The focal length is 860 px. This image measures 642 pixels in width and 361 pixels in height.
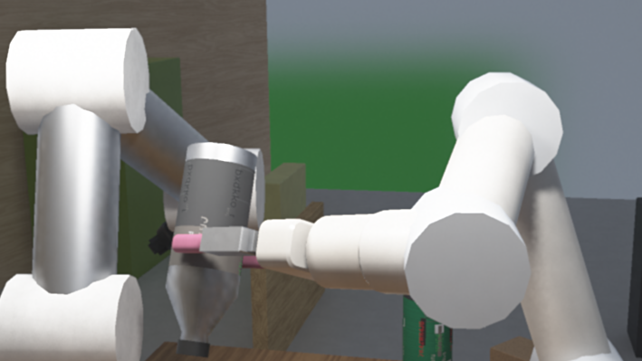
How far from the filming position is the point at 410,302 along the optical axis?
3.675 ft

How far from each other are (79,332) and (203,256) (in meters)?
0.134

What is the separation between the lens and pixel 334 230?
2.226 feet

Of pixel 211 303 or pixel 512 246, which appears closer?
pixel 512 246

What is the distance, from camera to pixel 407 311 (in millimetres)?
1129

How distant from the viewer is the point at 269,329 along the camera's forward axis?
2.803 meters

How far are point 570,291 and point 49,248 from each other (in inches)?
18.81

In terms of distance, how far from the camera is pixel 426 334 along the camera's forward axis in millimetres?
1117

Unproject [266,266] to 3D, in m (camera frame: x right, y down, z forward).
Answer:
(-0.044, 0.070, 0.701)

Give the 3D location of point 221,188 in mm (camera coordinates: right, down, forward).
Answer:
(-92, 8, 791)

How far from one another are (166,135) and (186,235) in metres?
0.197

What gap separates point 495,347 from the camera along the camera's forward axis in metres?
1.080

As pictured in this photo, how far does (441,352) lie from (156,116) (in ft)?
1.613

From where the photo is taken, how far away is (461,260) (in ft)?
1.916

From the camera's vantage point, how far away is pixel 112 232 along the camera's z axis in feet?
2.738
